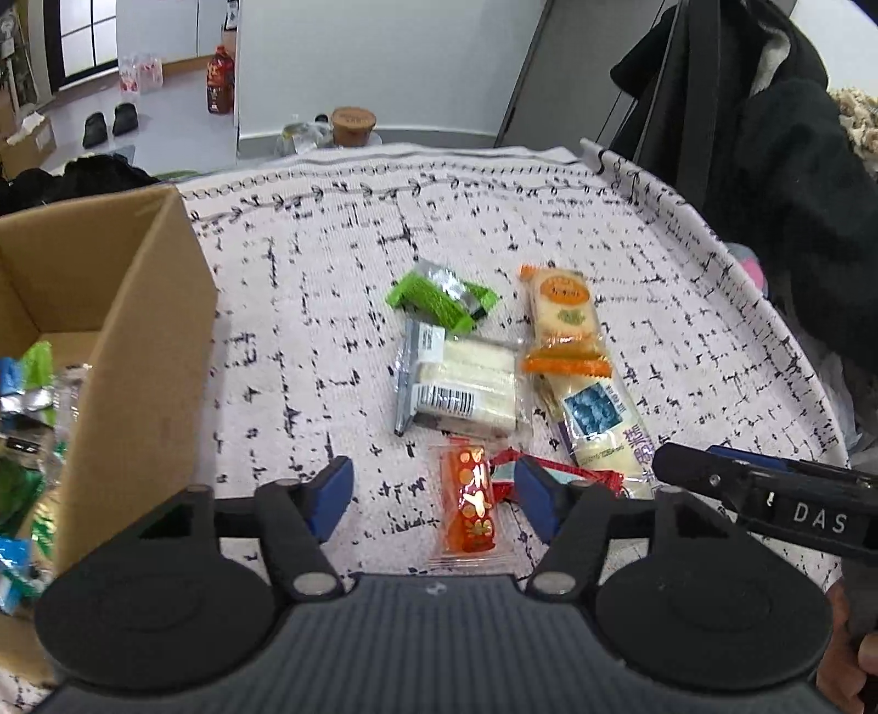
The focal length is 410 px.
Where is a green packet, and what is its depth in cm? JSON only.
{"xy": [452, 301], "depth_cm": 22.8}
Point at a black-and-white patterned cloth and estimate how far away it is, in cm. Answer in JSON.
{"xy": [306, 244], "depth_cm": 27.0}
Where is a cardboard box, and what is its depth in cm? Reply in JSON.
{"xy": [111, 278], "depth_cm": 17.1}
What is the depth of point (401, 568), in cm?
16.8
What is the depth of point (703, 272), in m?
0.34
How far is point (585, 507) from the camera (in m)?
0.09
